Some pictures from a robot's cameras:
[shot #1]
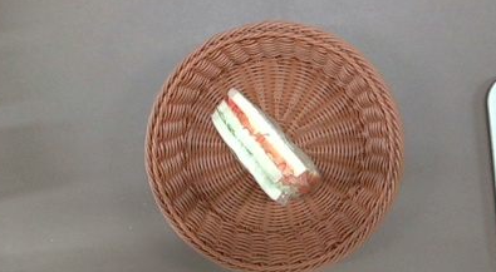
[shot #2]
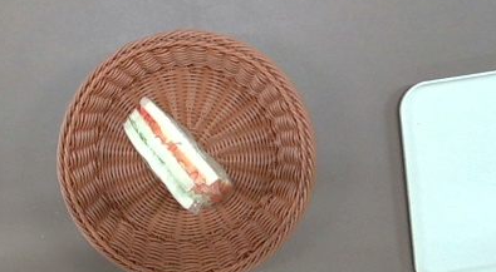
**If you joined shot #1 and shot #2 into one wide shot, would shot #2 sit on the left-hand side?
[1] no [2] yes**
1

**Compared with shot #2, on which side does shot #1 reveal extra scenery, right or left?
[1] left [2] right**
1

